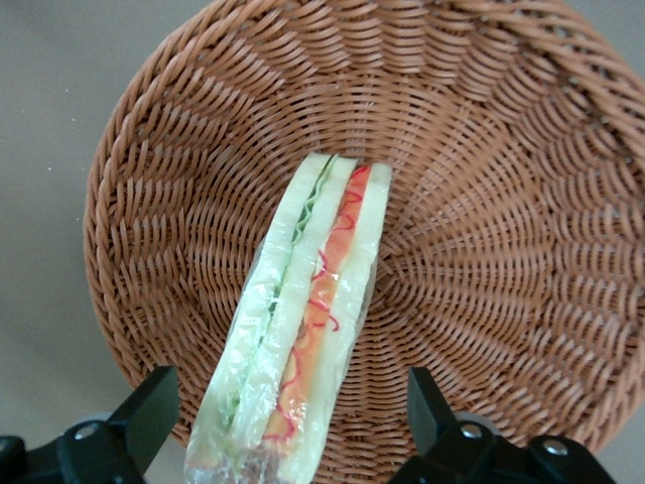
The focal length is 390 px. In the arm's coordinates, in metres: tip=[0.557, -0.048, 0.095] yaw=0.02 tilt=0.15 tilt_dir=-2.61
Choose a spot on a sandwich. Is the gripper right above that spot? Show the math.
Sandwich: at (303, 334)
Where the gripper would land: (296, 372)
Offset right in the picture ≈ 0.004 m
Offset up in the picture ≈ 0.020 m
Picture right, in the arm's axes = (cos(yaw), sin(yaw)) = (cos(0.02), sin(0.02)) = (1.000, 0.020)
Picture up, in the arm's axes = (-sin(yaw), cos(yaw)) = (-0.020, 1.000)
Move = offset right * picture right + offset up * picture up = 0.004 * (1.000, 0.020) + 0.020 * (-0.020, 1.000) = (0.004, 0.020) m
Goal = tip + move = (0.557, -0.048) + (0.004, 0.020) = (0.561, -0.028) m
Length of the move = sqrt(0.004^2 + 0.020^2) = 0.02040 m
Lined up (within 0.02 m)? 0.02040 >= 0.02, so no
